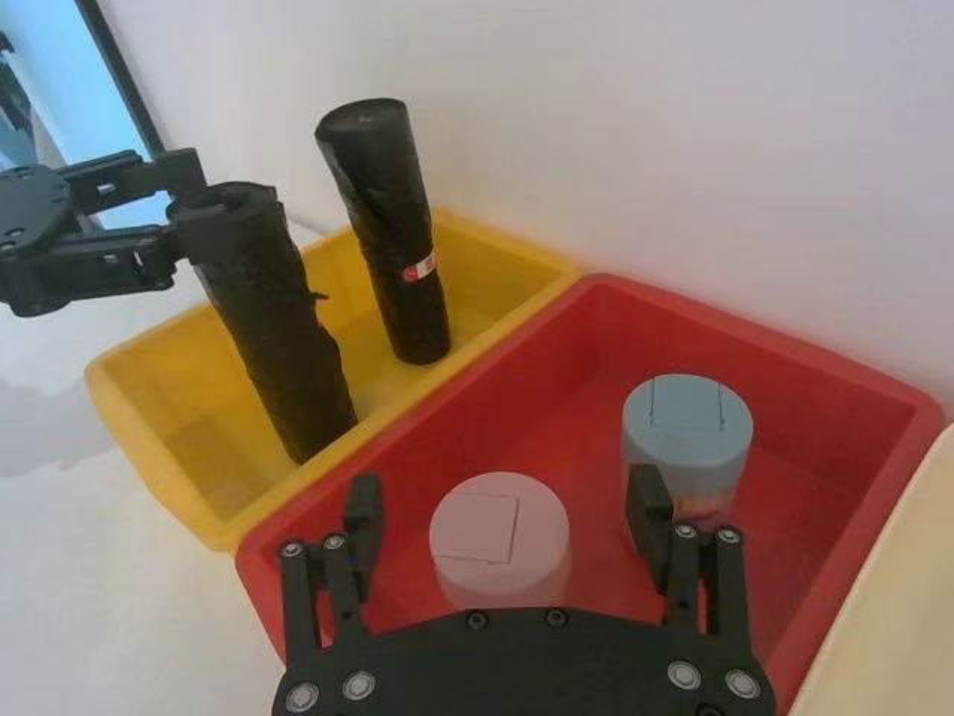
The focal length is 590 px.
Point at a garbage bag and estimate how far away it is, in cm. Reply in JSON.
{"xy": [276, 319], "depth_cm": 26.8}
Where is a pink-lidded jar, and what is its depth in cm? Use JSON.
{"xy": [500, 539], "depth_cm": 19.9}
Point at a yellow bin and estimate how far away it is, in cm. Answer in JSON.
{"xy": [151, 449], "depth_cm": 27.1}
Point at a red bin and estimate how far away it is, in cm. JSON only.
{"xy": [775, 360], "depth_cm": 27.4}
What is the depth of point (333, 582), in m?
0.14
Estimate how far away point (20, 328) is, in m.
0.49
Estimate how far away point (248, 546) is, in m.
0.23
